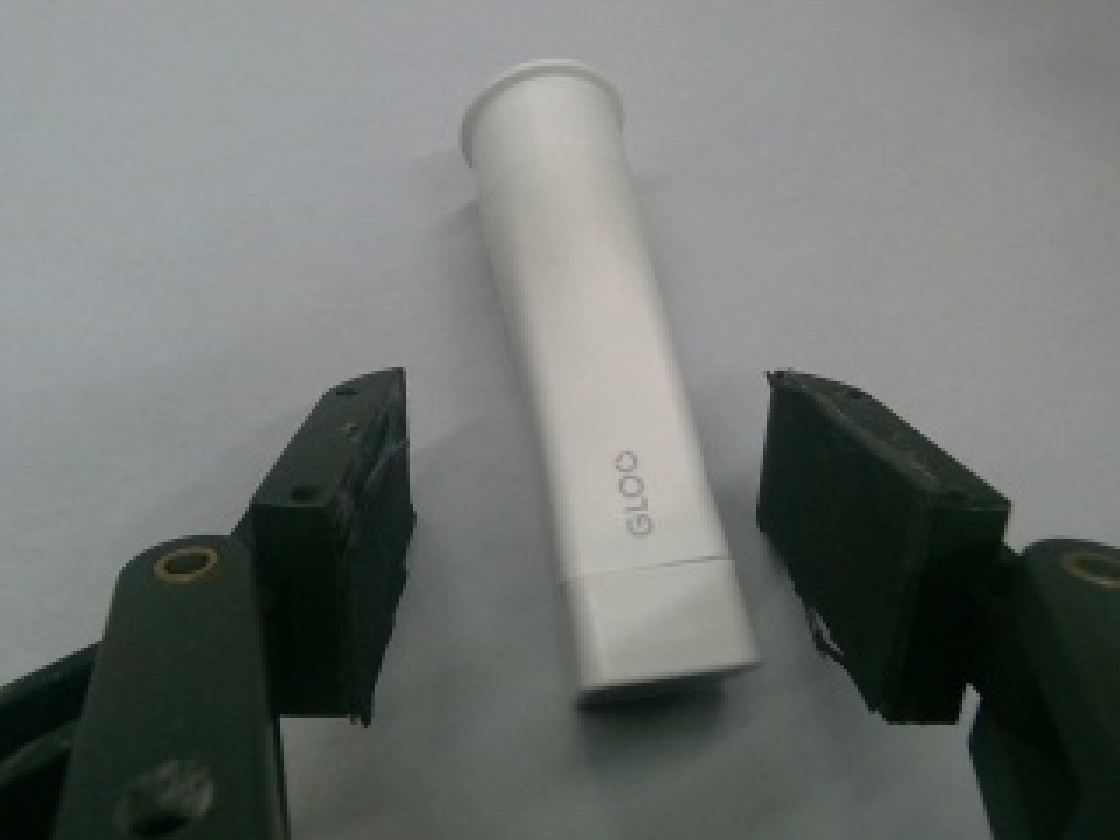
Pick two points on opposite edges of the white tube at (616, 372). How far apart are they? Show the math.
Physical size ≈ 1.8 cm
Opposite edges: (530, 391), (674, 360)
Apparent size = sqrt((674 - 530)^2 + (391 - 360)^2) = 147 px
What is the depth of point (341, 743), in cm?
9.3
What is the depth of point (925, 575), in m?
0.065
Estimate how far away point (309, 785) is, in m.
0.091
